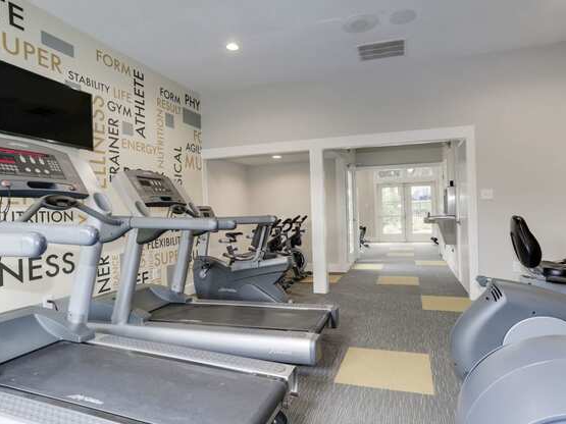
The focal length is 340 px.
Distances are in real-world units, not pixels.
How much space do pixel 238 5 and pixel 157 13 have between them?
724 millimetres

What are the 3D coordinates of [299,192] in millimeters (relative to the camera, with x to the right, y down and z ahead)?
(314, -373, 6442)

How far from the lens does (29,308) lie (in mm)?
2124

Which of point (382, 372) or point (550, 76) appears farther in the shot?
point (550, 76)

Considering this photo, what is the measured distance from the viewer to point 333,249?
6.17m

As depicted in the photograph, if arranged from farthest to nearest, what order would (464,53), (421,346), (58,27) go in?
(464,53), (58,27), (421,346)

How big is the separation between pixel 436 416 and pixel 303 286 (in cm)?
323

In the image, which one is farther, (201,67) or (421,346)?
(201,67)

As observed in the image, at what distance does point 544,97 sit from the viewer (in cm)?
363

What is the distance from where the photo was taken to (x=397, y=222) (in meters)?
11.0

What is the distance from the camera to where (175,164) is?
457 cm

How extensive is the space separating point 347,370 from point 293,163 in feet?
15.1

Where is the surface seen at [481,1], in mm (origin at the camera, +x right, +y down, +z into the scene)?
(1697, -1795, 2861)

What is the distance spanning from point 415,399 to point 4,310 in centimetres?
297

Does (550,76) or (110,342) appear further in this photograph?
(550,76)

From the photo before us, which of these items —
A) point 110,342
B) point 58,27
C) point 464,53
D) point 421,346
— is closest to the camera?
point 110,342

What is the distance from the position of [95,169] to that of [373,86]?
3.31 m

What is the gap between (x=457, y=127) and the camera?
3.93m

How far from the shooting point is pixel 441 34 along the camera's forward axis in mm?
3407

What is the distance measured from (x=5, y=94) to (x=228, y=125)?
2597mm

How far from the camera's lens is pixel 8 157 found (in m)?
1.72

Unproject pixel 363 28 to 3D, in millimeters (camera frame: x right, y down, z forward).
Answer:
(790, -1796, 3326)

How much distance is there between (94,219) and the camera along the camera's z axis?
7.19 ft
